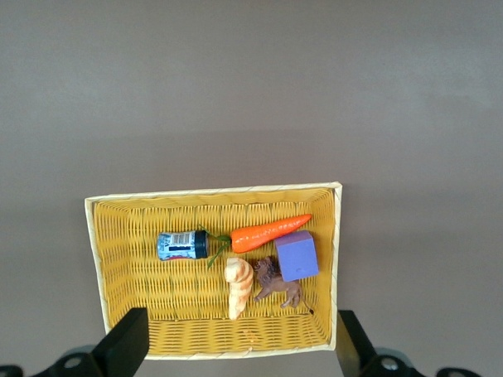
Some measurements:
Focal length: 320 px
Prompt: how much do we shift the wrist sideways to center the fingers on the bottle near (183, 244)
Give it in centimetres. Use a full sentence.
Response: The lateral move that lines the hand up with the bottle near (183, 244) is 12.0 centimetres to the left.

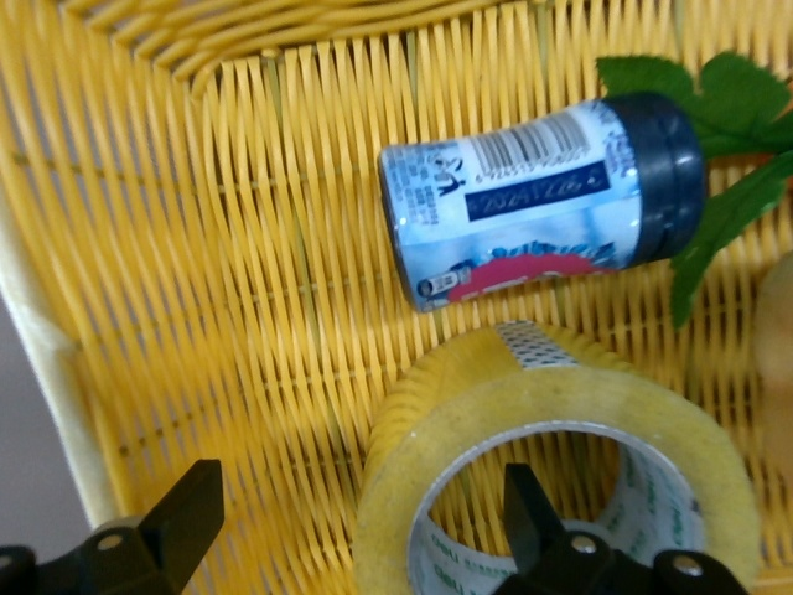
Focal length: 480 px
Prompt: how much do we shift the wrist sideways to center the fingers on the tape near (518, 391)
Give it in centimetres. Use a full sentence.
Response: The lateral move that lines the hand up with the tape near (518, 391) is 4.1 centimetres to the right.

